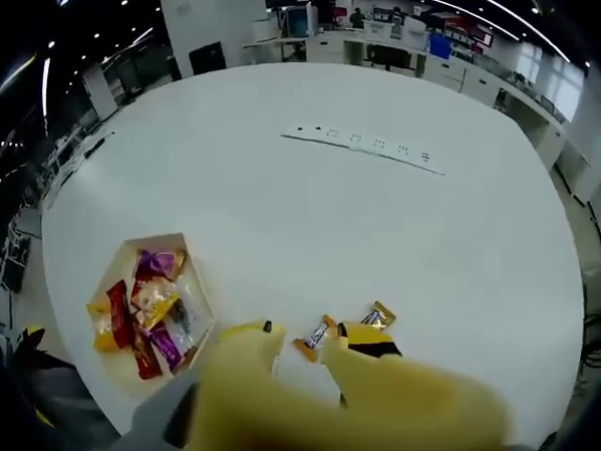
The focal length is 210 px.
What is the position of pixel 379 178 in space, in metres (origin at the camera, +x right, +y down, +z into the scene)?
(0.112, -0.067, 0.280)

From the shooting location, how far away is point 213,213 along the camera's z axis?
0.273m

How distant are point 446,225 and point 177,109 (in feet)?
2.678

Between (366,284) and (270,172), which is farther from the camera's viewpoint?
(270,172)

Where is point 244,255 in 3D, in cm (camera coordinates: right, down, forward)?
(-6.4, 3.4, 23.2)

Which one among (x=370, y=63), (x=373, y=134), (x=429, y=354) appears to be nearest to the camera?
(x=429, y=354)

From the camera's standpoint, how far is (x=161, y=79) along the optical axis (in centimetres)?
379.5

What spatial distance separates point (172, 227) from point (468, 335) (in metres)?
0.399

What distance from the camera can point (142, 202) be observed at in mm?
312

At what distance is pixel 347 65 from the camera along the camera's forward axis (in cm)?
65.2

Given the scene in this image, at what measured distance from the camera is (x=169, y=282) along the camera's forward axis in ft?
0.646

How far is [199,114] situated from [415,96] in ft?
2.037

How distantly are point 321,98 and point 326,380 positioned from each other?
21.27 inches

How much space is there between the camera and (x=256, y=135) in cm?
37.5

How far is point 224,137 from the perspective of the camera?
1.272 ft

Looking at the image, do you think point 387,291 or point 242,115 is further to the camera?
point 242,115

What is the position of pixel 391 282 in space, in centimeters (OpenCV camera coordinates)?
(9.3, 5.9, 19.8)

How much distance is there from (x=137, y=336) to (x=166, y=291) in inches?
2.91

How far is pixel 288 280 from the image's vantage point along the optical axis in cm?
21.1

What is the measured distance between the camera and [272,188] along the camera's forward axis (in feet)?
0.941

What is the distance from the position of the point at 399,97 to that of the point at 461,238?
1.426ft

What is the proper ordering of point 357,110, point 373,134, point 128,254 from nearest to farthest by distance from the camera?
point 128,254 → point 373,134 → point 357,110

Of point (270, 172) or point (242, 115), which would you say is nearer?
point (270, 172)
